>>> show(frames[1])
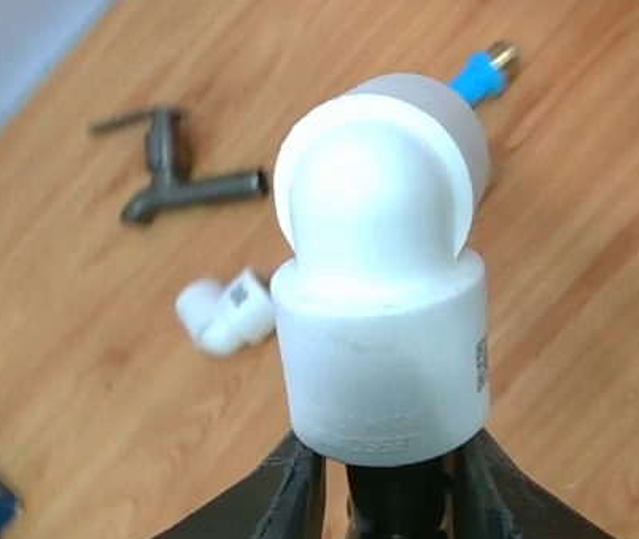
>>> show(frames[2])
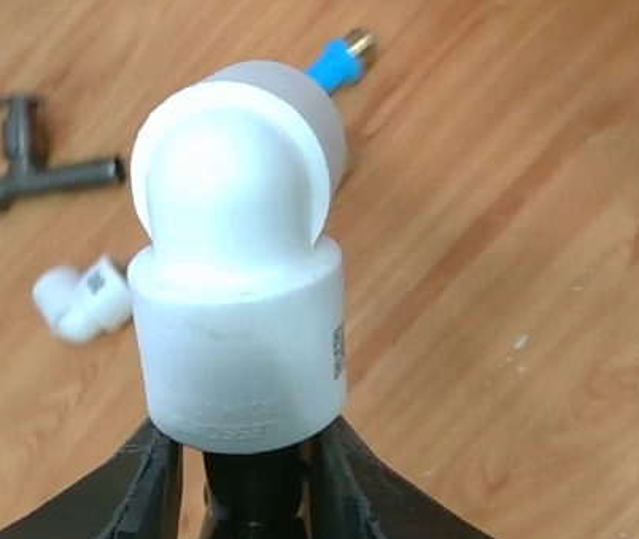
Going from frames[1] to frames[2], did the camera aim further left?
no

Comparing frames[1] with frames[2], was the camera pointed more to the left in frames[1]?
yes

